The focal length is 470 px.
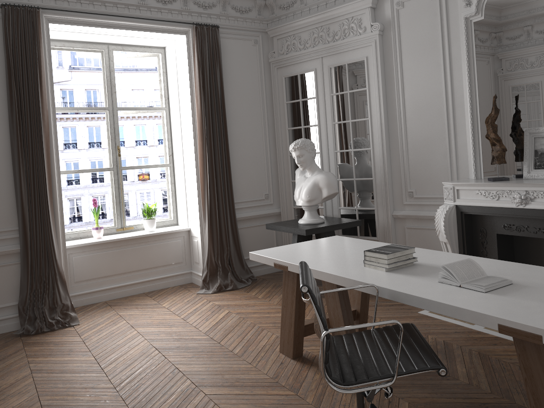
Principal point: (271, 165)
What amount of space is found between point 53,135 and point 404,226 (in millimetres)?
3760

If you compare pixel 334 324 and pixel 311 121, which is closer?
pixel 334 324

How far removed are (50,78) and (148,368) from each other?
301cm

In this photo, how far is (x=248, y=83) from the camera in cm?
601

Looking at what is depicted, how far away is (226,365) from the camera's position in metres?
3.39

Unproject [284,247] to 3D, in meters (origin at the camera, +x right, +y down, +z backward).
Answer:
(0.10, 0.66, -3.79)

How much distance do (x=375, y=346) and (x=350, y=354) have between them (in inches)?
5.1

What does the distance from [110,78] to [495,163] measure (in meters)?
4.37

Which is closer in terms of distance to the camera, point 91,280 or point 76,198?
point 91,280

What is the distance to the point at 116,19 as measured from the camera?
508 cm

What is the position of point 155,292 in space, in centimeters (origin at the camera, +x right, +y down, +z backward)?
(-137, 149, -553)

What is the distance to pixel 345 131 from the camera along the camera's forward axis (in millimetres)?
5408

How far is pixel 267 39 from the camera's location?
618 cm

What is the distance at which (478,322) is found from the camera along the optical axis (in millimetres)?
2014

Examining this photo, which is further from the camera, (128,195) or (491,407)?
(128,195)

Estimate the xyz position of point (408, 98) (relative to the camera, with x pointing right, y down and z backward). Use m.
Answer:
(1.43, -0.71, -4.94)

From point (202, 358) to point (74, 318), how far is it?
5.72ft

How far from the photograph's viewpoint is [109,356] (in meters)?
3.71

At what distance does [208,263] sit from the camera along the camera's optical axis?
5438mm

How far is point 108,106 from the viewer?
5702 mm

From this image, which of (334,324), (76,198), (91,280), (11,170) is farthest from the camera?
(76,198)

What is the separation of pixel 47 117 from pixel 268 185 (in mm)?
2738

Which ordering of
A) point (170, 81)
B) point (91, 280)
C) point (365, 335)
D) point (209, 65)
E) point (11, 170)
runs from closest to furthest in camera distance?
1. point (365, 335)
2. point (11, 170)
3. point (91, 280)
4. point (209, 65)
5. point (170, 81)
